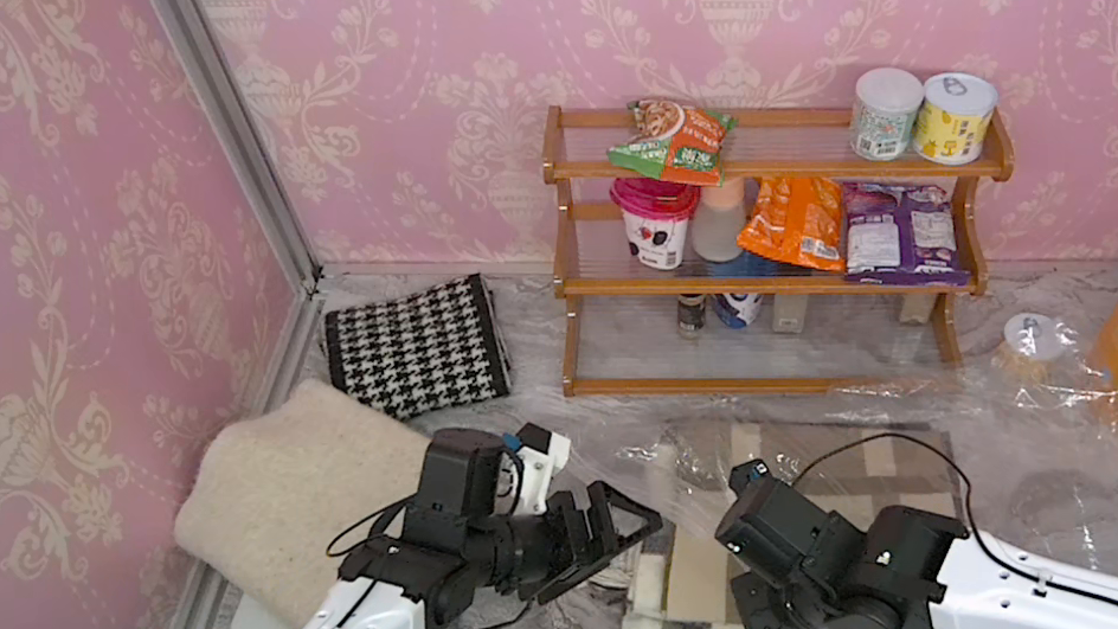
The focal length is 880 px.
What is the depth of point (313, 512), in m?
0.928
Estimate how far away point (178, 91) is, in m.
0.972
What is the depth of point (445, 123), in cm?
108.2
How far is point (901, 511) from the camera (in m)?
0.582
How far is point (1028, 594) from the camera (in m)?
0.511
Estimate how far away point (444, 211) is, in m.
1.190
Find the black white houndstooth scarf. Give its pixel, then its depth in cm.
(432, 350), 108.6 cm
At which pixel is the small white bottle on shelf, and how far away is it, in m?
(719, 212), 0.980 m
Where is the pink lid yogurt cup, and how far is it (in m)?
(656, 214), 0.966 m
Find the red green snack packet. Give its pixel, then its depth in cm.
(673, 140), 88.5 cm
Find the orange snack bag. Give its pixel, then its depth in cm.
(794, 219), 102.2 cm
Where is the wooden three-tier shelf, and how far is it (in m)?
(654, 203), 0.952 m
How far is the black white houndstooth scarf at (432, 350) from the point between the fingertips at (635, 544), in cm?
41.8
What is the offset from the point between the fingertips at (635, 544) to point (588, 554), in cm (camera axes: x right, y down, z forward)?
-3.4, -1.2, -9.4
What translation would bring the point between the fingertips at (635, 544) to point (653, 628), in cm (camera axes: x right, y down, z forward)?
1.4, 9.9, 6.6
